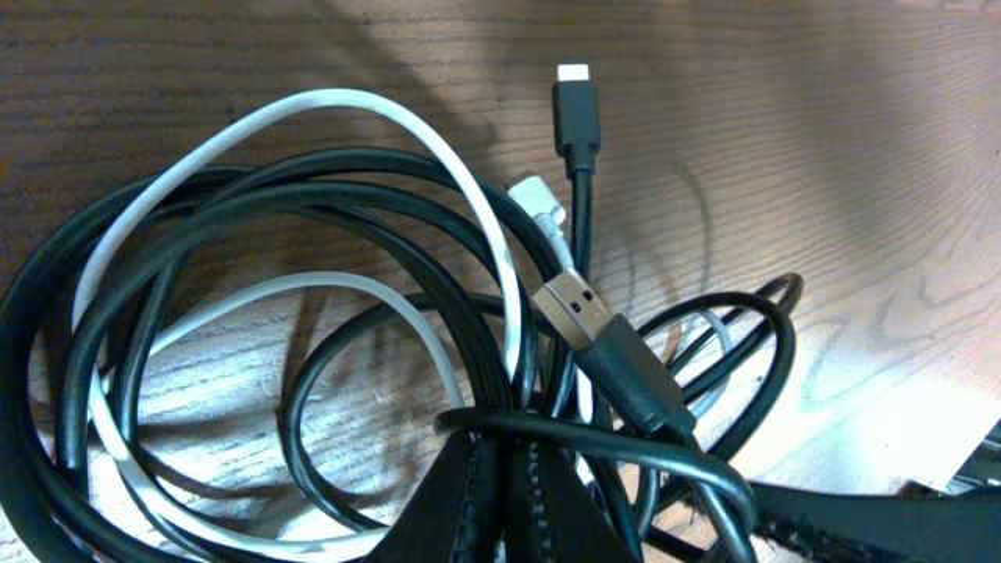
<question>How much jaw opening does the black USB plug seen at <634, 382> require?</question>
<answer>0.5 inches</answer>
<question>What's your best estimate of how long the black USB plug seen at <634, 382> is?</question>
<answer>1.4 inches</answer>
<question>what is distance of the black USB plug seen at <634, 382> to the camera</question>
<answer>3.6 inches</answer>
